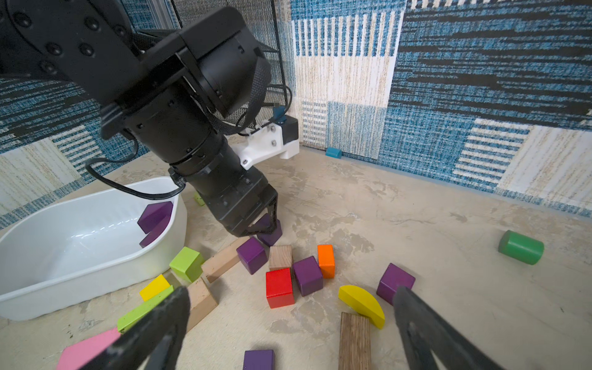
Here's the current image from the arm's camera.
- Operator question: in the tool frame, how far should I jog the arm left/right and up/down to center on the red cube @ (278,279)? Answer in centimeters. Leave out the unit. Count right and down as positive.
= (-1.9, 12.1)
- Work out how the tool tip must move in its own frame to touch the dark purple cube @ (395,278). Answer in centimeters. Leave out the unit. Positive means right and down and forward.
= (11.7, 10.9, 10.7)
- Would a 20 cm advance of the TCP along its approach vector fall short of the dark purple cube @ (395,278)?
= no
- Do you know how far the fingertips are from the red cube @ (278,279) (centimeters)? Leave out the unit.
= 16.7
